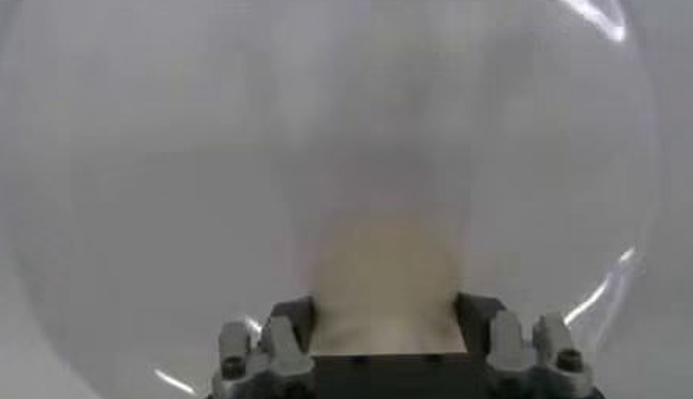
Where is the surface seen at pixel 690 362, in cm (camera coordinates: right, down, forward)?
(19.1, 9.0, 27.4)

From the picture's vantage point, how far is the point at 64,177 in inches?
10.11

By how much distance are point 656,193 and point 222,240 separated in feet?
0.760

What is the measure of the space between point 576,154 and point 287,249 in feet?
0.522

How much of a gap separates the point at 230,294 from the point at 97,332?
67 mm

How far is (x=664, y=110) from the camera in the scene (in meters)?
0.276

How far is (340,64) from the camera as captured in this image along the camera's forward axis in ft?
0.874

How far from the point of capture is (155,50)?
0.260 metres

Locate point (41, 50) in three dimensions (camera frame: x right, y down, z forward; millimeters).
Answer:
(-142, -69, 246)

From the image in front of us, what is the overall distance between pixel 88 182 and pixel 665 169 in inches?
11.99

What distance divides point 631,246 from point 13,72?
0.316m

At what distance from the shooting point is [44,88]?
0.816 ft

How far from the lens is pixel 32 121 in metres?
0.249

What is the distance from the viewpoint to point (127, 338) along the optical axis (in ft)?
0.866

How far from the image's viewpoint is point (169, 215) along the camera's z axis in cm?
26.5

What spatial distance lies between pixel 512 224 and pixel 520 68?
8.2cm

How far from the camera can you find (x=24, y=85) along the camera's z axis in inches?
9.69

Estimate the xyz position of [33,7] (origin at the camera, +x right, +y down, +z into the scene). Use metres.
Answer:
(-0.143, -0.088, 0.243)
